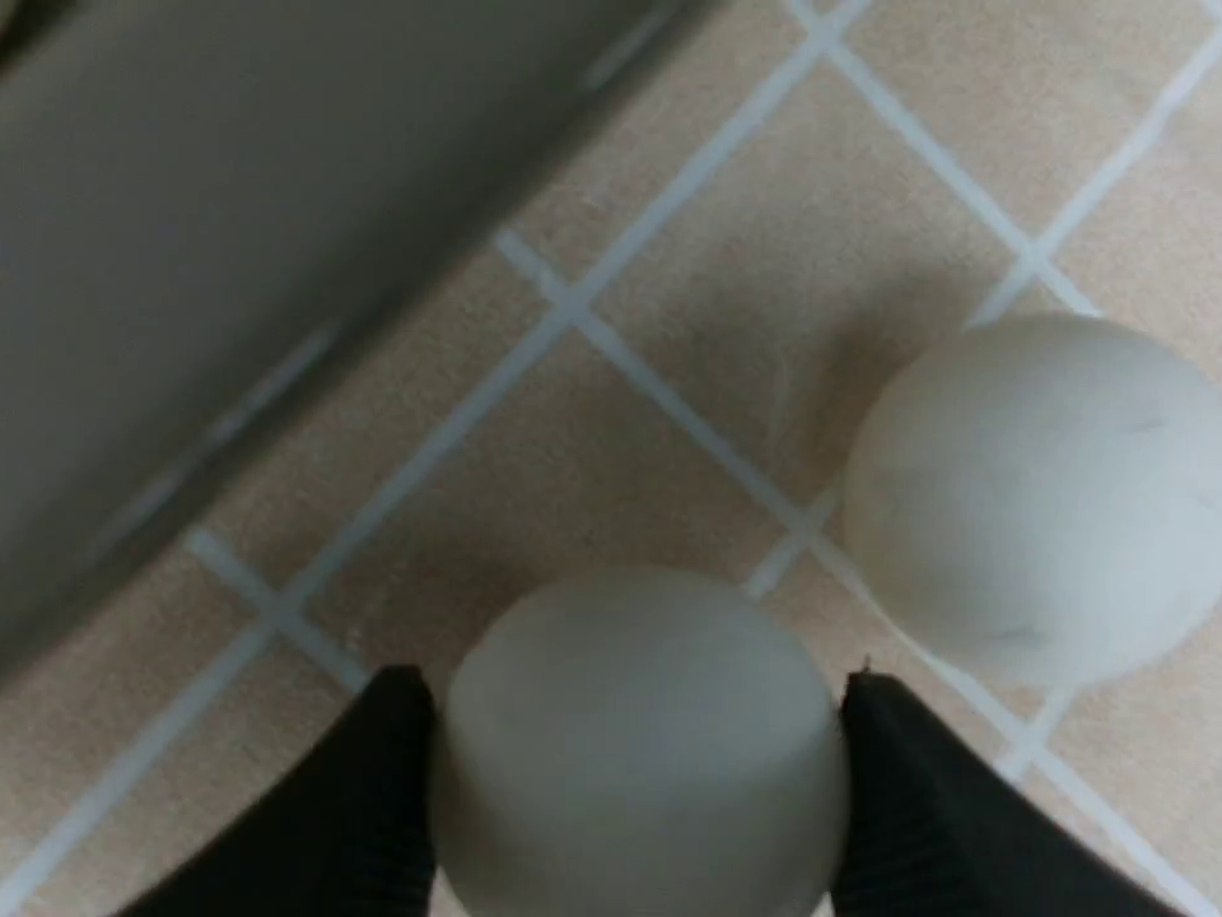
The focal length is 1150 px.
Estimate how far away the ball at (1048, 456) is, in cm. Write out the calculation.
Actual size: about 3.8 cm
Opposite edges: (1040, 686), (1053, 316)
Apparent size = sqrt((1053 - 1040)^2 + (686 - 316)^2) = 370 px
Distance from the camera = focal length * actual size / apparent size = 1150 * 3.8 / 370 = 11.8 cm
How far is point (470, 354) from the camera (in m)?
0.135
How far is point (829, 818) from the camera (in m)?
0.101
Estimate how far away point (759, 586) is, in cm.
14.0
